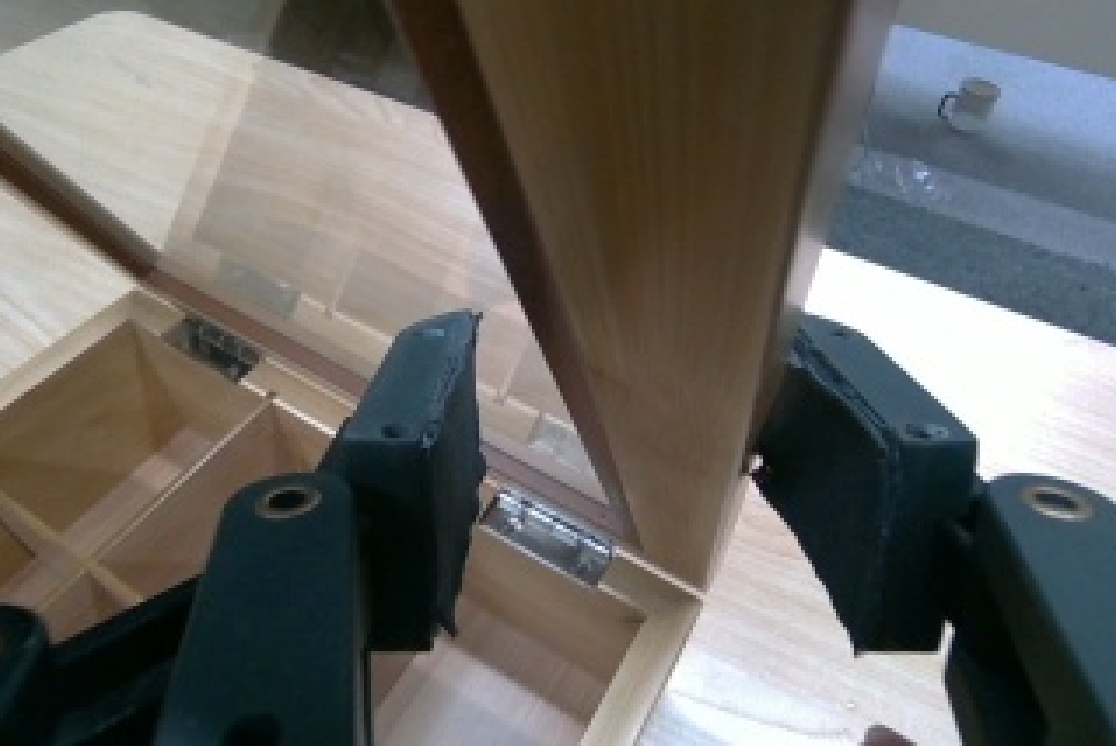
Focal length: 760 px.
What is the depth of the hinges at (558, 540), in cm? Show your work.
Physical span ≈ 3.8 cm
Opposite edges: (492, 502), (607, 568)
Apparent span = √((607 − 492)² + (568 − 502)²) = 133 px
Distance = focal length × physical span / apparent span = 760 × 3.8 / 133 = 21.7 cm
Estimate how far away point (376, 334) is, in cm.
24.4
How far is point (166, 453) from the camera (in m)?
0.309
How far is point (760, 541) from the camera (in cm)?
30.0
